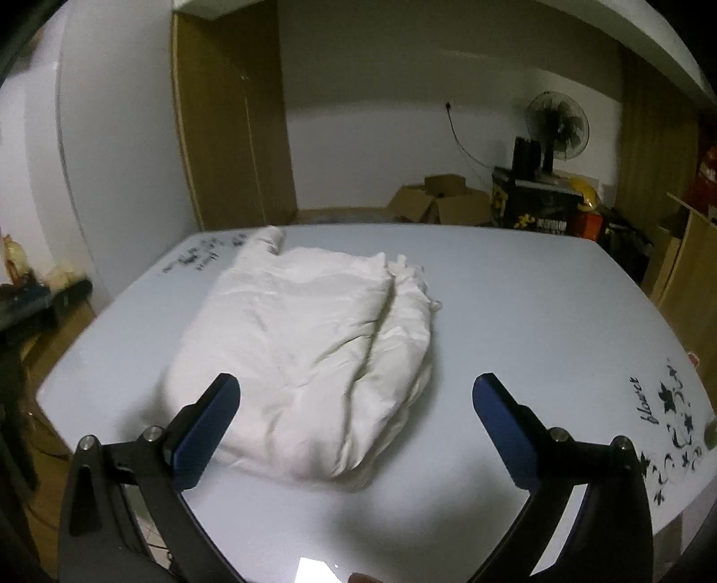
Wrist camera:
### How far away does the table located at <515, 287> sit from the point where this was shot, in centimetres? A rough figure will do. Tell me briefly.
From the viewpoint of this photo, the table located at <515, 287> is 45 centimetres away.

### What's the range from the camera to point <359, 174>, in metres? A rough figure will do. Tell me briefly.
Point <359, 174> appears at a camera distance of 1.79 metres.

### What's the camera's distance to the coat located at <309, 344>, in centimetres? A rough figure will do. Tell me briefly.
The coat located at <309, 344> is at a depth of 23 centimetres.

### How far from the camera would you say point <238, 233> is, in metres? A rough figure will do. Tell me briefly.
From where the picture was taken, point <238, 233> is about 0.83 metres away.

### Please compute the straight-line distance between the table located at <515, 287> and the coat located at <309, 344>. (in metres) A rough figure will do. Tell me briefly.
The distance from the table located at <515, 287> to the coat located at <309, 344> is 0.41 metres.

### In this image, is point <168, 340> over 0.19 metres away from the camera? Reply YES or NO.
YES.

